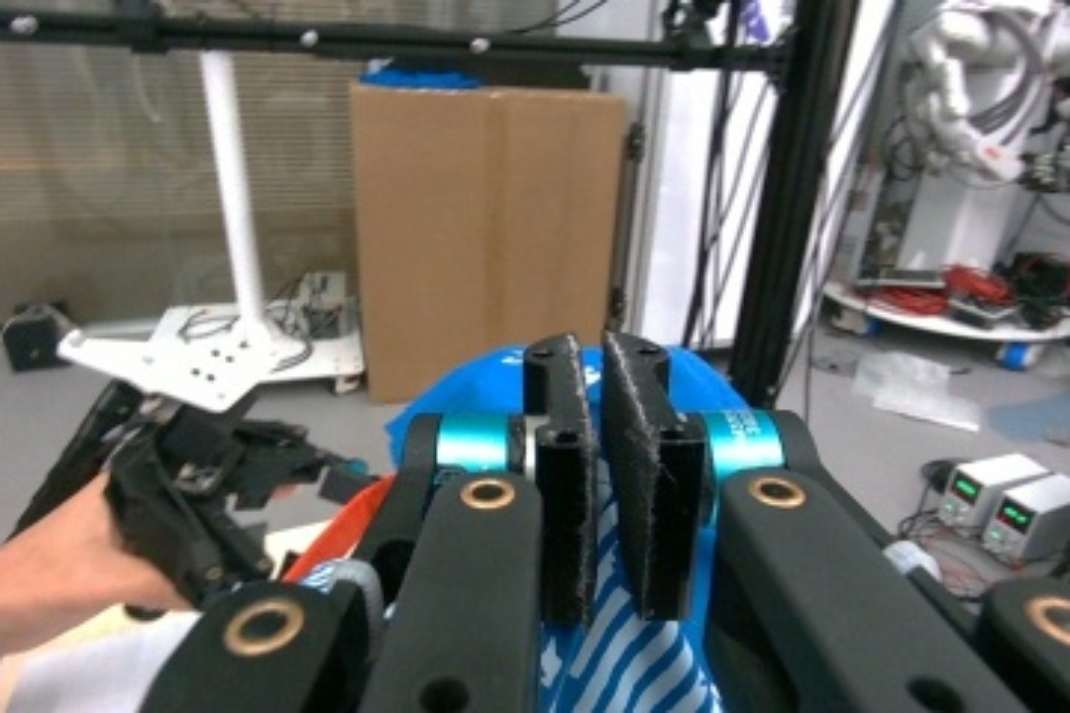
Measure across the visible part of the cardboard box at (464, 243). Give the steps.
Actual size ~ 71.9 cm
Edges: (358, 243), (613, 243)
Apparent size = 613 - 358 = 255 px
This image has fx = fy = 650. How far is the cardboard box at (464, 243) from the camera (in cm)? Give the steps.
Depth = focal length * actual size / apparent size = 650 * 71.9 / 255 = 183.3 cm
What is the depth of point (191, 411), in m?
0.295
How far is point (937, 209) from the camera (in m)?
2.537
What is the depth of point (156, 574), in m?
0.313
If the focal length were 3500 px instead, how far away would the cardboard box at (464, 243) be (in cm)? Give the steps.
Depth = focal length * actual size / apparent size = 3500 * 71.9 / 255 = 986.9 cm
